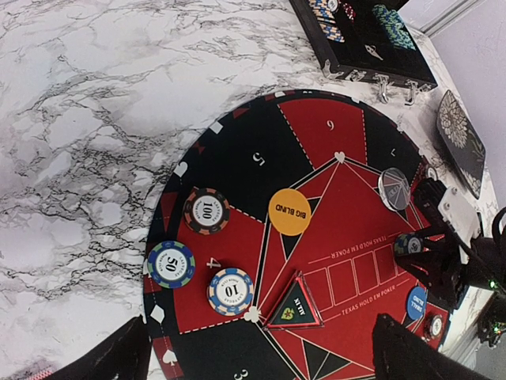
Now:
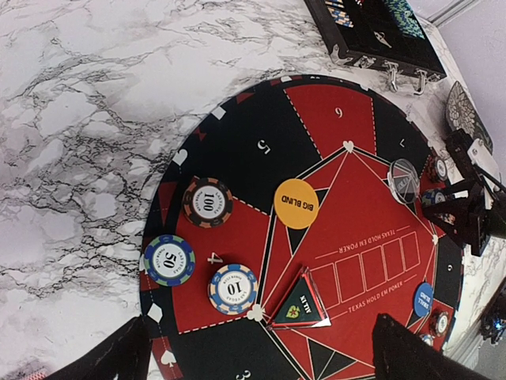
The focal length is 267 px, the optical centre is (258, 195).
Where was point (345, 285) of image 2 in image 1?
[337, 289]
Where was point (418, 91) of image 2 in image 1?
[409, 101]
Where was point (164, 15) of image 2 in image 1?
[165, 34]
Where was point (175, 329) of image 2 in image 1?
[176, 329]
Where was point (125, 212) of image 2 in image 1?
[129, 220]
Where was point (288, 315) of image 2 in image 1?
[283, 317]
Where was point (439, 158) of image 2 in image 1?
[431, 166]
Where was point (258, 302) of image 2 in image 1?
[255, 304]
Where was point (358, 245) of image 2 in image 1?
[350, 250]
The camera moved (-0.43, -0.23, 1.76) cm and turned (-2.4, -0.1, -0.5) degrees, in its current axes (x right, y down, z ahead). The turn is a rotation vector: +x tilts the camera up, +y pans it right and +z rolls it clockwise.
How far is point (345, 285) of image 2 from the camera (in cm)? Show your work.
Match in image 1: (337, 289)
Lens distortion: too large to triangulate
Depth by eye ≈ 26.3 cm
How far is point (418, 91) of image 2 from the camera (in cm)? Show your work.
Match in image 1: (409, 101)
Lens distortion: too large to triangulate
Depth by eye ≈ 38.6 cm
